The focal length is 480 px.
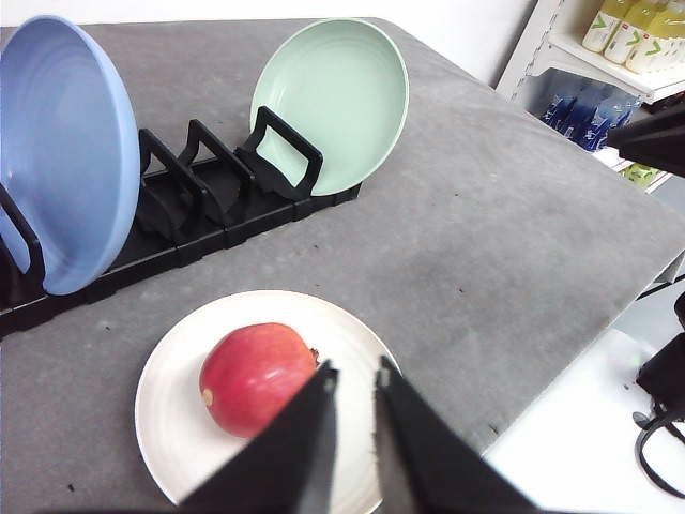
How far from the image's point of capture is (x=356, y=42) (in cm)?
55.5

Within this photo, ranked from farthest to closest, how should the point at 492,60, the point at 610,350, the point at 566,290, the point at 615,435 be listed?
the point at 492,60 > the point at 566,290 > the point at 610,350 > the point at 615,435

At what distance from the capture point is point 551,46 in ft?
5.109

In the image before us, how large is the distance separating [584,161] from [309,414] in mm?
907

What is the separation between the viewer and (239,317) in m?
0.416

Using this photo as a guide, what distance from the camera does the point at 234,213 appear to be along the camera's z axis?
1.578 feet

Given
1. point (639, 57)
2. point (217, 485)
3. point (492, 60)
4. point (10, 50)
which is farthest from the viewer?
point (492, 60)

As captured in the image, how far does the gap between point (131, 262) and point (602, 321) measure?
0.507 meters

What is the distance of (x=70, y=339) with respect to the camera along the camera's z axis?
0.379m

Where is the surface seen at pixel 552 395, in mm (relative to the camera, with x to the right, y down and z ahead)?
(190, 135, 472)

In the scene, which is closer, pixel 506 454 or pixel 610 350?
pixel 506 454

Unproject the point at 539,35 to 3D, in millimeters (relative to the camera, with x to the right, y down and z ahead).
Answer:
(581, -698, 1548)

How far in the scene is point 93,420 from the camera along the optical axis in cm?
34.1

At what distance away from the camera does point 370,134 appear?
1.783 feet

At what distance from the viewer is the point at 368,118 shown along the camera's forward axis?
0.551 metres

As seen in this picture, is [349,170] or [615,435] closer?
[615,435]

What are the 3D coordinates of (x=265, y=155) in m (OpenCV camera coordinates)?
(-0.108, -0.119, 0.579)

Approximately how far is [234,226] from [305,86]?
0.700 ft

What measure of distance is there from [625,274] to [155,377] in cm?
59.0

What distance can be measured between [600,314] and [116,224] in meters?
0.525

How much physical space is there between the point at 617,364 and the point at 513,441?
183 mm

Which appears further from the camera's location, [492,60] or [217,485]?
[492,60]

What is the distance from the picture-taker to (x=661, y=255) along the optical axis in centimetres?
71.4
